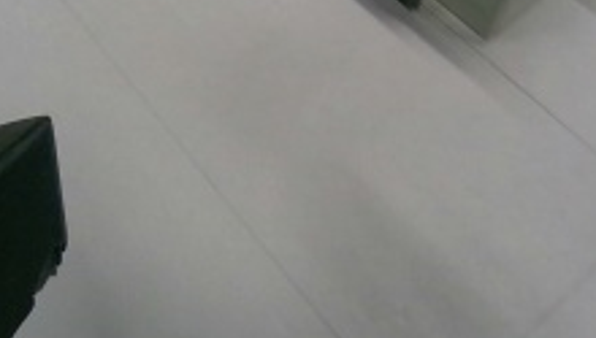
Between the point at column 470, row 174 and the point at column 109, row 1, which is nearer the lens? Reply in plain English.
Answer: Between the point at column 109, row 1 and the point at column 470, row 174, the lens is nearest to the point at column 470, row 174.
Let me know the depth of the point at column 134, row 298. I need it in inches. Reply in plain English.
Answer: From the lens, the point at column 134, row 298 is about 7.0in away.
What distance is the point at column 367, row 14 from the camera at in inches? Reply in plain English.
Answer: Looking through the camera, the point at column 367, row 14 is about 7.7in away.
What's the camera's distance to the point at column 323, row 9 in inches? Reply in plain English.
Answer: Looking through the camera, the point at column 323, row 9 is about 7.9in away.
